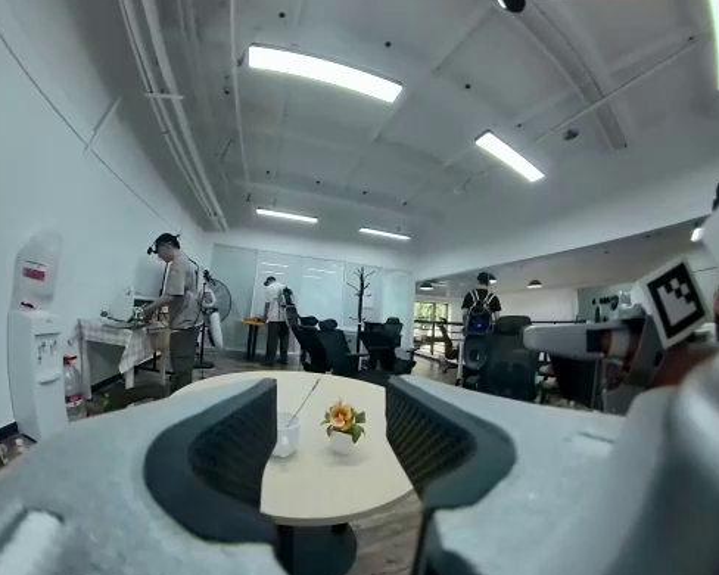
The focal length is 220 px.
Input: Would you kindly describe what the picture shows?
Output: A wide-angle view past two dark gripper jaws shows a round table holding a white cup and a small potted flower, with three people, office chairs, a coat rack and a water dispenser in the room beyond.
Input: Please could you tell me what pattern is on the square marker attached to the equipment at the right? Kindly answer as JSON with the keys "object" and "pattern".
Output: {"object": "square marker", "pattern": "black and white blocks, like a fiducial tag"}
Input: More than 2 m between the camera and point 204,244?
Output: yep
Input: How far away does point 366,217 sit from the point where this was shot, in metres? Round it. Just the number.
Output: 5.9
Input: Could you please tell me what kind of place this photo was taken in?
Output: It is a large indoor room that looks like an office or workspace, with white walls and long ceiling lights.
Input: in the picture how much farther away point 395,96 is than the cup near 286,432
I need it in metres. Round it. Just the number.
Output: 1.0
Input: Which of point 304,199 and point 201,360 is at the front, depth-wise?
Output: point 201,360
